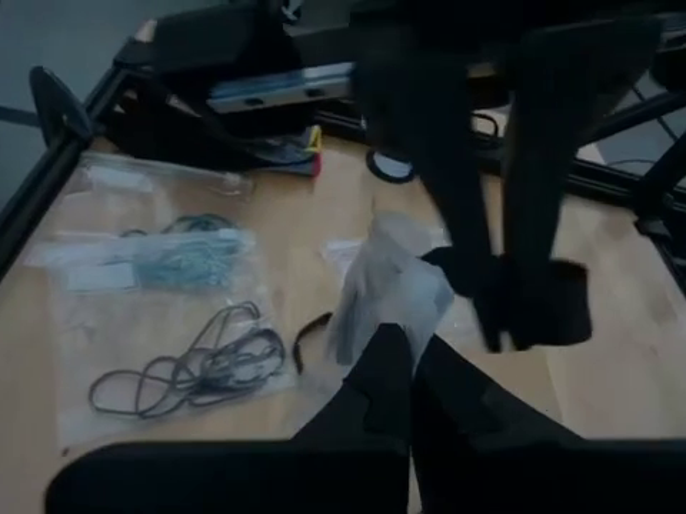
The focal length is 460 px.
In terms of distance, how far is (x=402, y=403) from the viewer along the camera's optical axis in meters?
0.07

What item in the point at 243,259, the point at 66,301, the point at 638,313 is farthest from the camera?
the point at 638,313

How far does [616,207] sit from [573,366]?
0.34 meters

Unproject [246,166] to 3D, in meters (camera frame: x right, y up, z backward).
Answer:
(-0.103, 0.098, -0.505)

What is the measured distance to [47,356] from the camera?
332 millimetres

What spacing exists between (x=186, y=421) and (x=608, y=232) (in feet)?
1.90

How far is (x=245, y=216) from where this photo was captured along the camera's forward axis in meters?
0.47

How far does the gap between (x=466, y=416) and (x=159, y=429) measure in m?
0.31

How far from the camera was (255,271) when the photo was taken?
1.383ft

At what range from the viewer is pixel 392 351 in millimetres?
88

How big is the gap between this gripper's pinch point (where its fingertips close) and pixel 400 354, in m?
0.02

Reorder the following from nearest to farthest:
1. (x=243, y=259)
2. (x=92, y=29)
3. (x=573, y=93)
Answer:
(x=573, y=93) → (x=243, y=259) → (x=92, y=29)

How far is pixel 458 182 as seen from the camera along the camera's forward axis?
120mm

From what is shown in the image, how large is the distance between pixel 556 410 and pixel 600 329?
5.35 inches

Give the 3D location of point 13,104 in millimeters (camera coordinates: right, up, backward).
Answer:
(-1080, 500, -1564)

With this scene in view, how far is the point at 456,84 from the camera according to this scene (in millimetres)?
113

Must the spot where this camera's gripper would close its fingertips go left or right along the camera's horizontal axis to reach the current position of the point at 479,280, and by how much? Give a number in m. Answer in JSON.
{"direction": "right", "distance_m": 0.020}

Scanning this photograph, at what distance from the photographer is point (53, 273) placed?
1.212ft

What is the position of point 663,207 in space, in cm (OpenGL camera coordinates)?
(48.6, 7.5, -67.2)

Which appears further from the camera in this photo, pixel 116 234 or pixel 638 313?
pixel 638 313

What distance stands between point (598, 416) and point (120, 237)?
459mm

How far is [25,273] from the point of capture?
368mm

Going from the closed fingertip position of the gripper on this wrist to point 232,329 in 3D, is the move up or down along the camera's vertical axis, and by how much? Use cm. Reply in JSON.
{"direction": "down", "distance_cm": 3.8}

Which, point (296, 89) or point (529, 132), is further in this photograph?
point (296, 89)

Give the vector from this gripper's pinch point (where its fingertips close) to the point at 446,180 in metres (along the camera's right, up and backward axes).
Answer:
(0.012, 0.040, -0.012)

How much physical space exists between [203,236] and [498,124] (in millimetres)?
465

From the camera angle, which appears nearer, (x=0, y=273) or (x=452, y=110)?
(x=452, y=110)
